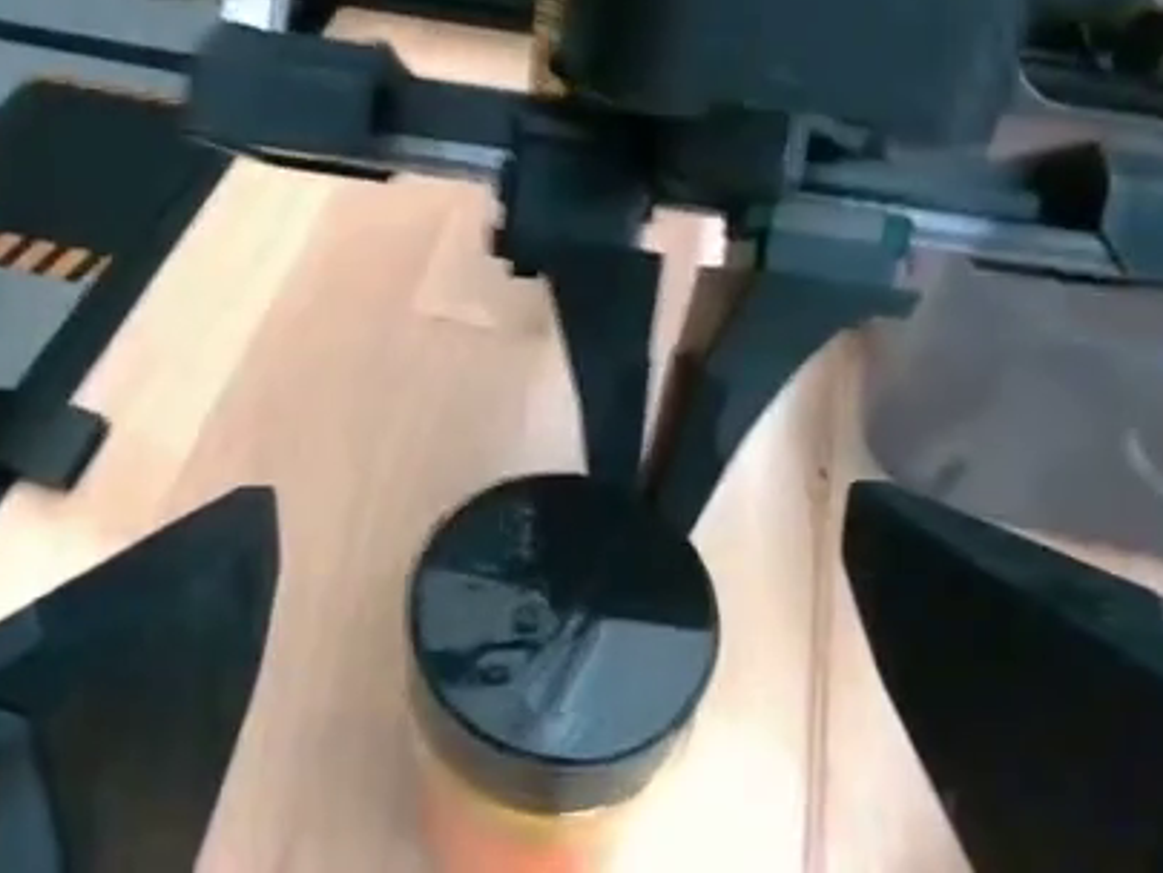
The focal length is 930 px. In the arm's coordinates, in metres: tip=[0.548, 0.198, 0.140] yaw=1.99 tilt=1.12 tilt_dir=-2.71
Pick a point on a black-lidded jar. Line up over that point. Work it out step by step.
Black-lidded jar: pixel (561, 644)
Going straight down, the gripper lands at: (552, 627)
Error right in the image ~ 0.001 m
Error up in the image ~ -0.002 m
Image right, in the arm's axes = (cos(yaw), sin(yaw)) = (cos(1.99), sin(1.99)) = (-0.407, 0.913)
Image up, in the arm's axes = (-sin(yaw), cos(yaw)) = (-0.913, -0.407)
Move = error right * image right + error up * image up = 0.001 * (-0.407, 0.913) + (-0.002) * (-0.913, -0.407) = (0.001, 0.002) m
Target = tip + move = (0.548, 0.198) + (0.001, 0.002) = (0.549, 0.200) m
Distance to move = sqrt(0.001**2 + 0.002**2) = 0.002 m
Already lined up (within 0.02 m)? 0.002 < 0.02, so yes
